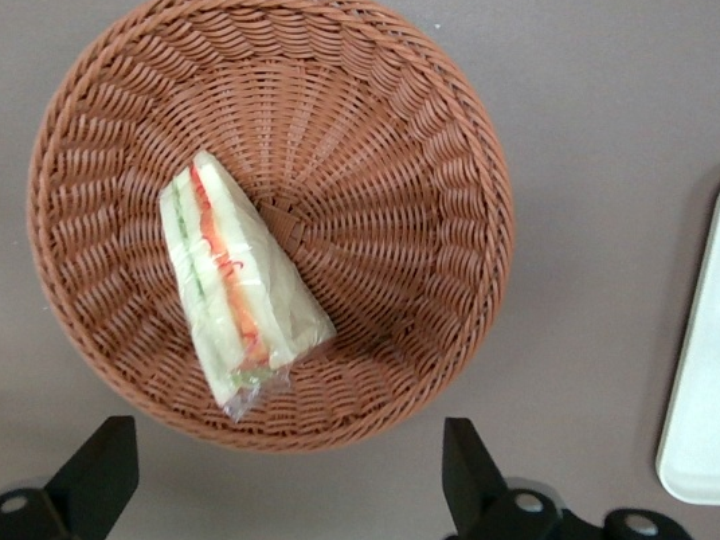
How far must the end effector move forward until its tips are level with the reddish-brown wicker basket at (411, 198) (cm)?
About 18.9 cm.
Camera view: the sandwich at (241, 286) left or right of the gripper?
Left.
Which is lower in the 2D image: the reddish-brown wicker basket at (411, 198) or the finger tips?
The finger tips.
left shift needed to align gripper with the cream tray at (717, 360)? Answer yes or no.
No.
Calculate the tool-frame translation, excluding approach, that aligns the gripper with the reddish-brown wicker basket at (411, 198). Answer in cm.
6.5 cm to the right and 6.1 cm up.
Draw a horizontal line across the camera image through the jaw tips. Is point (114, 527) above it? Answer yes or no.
No.
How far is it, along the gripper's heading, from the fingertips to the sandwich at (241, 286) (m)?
About 0.116 m.
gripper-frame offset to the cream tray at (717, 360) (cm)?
29.4 cm to the right, 5.7 cm down and 20.5 cm forward.
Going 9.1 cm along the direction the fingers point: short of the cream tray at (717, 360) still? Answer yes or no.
Yes.
